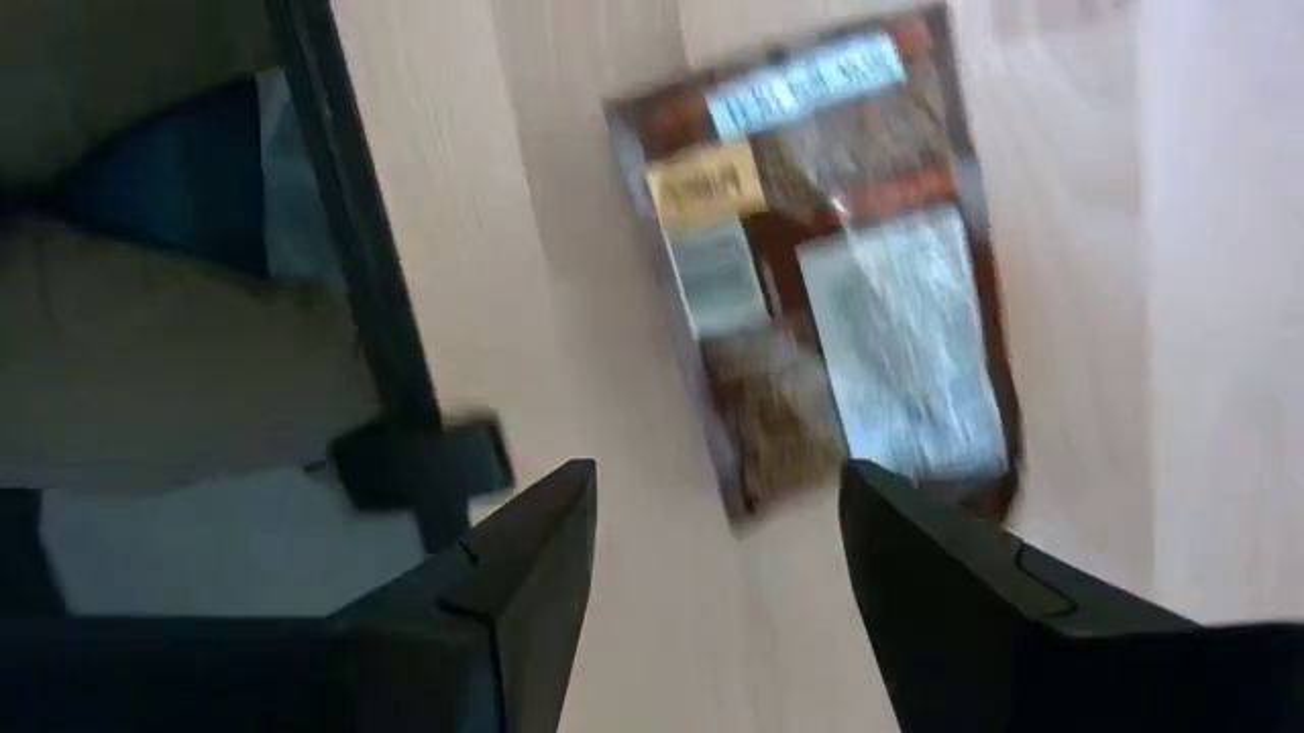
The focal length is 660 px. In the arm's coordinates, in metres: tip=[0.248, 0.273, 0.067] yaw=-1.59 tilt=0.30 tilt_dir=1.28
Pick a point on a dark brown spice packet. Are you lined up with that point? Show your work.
Dark brown spice packet: at (836, 306)
Where the gripper would land: (764, 390)
Gap right in the picture ≈ 0.016 m
Gap up in the picture ≈ 0.021 m
Picture right, in the arm's axes = (cos(yaw), sin(yaw)) = (cos(-1.59), sin(-1.59)) = (-0.019, -1.000)
Picture up, in the arm's axes = (-sin(yaw), cos(yaw)) = (1.000, -0.019)
Move = gap right × picture right + gap up × picture up = 0.016 × (-0.019, -1.000) + 0.021 × (1.000, -0.019) = (0.021, -0.016) m
New position = tip + move = (0.248, 0.273) + (0.021, -0.016) = (0.269, 0.257) m
Distance to move = √(0.021² + (-0.016)²) = 0.026 m
Lined up (within 0.02 m)? 0.026 ≥ 0.02, so no
